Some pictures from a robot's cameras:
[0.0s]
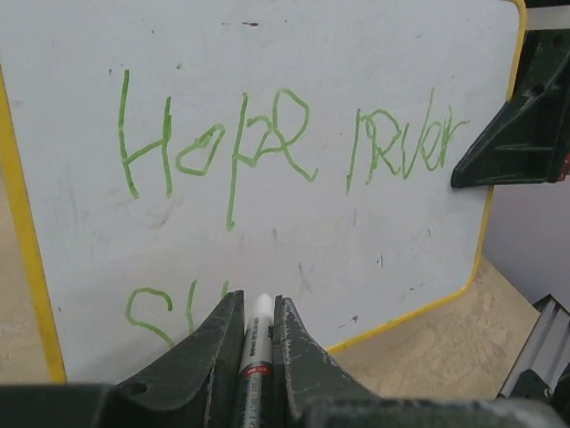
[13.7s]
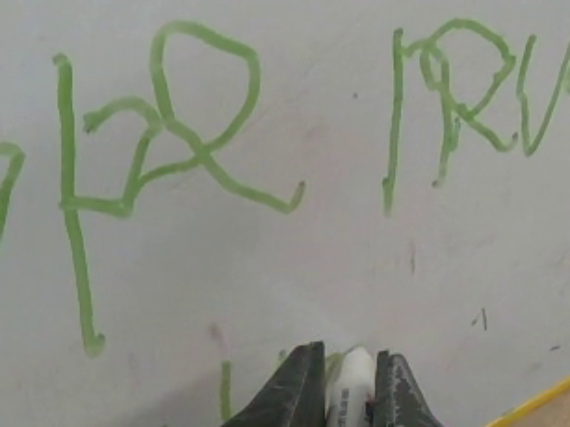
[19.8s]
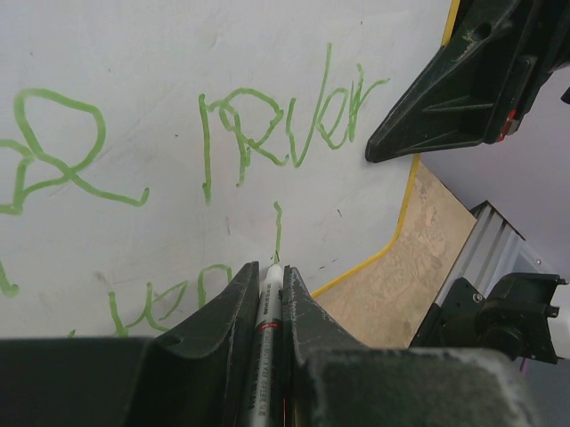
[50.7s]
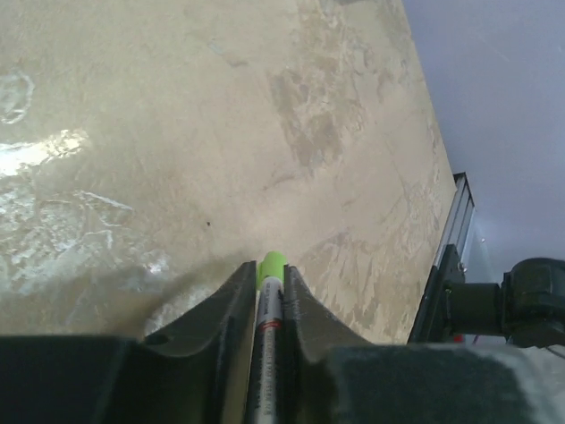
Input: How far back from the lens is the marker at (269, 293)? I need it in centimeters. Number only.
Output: 12.2
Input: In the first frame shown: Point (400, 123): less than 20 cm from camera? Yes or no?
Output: no
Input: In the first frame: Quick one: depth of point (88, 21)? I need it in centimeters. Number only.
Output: 14.7
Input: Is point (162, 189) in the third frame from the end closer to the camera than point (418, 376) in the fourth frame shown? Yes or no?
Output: no
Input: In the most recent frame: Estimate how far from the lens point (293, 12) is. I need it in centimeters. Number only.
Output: 27.9
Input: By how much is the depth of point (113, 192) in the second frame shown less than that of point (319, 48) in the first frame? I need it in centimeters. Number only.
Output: 6.0
